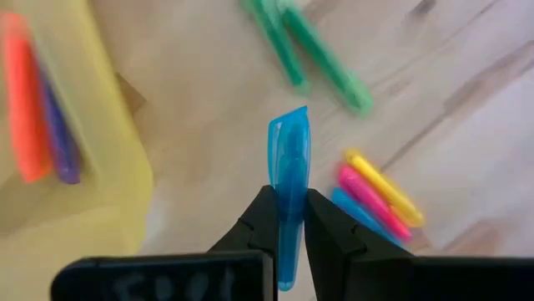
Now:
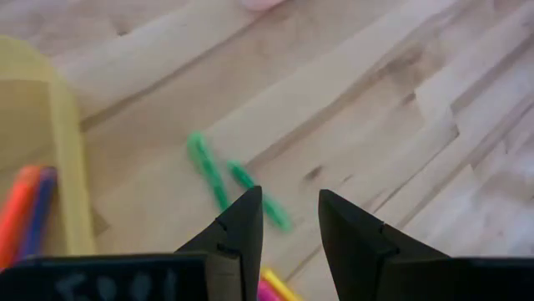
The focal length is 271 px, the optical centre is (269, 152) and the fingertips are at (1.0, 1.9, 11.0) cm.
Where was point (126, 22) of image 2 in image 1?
out of view
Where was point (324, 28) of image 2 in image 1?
out of view
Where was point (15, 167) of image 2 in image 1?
out of view
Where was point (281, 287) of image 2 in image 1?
[376, 177]
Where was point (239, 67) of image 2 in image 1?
out of view
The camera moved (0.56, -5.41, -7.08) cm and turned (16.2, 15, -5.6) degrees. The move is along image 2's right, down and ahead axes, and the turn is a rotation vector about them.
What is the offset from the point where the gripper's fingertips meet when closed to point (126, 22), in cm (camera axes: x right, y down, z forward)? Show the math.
Same point in image 1: out of view, so can't triangulate
Estimated depth ≈ 19.3 cm
Right of the camera ≈ -10.3 cm
Down from the camera ≈ -9.4 cm
Offset = (right, down, depth) − fingertips = (-10.3, -9.4, 19.3) − (1.0, 1.9, 11.0) = (-11.3, -11.3, 8.3) cm
Would the fingertips close on that exact spot? no
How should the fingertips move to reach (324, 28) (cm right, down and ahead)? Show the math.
Same point in image 1: out of view, so can't triangulate
Estimated depth ≈ 25.4 cm
Right of the camera ≈ 5.3 cm
Down from the camera ≈ -11.8 cm
Offset = (right, down, depth) − fingertips = (5.3, -11.8, 25.4) − (1.0, 1.9, 11.0) = (4.3, -13.7, 14.4) cm
Would the fingertips close on that exact spot? no
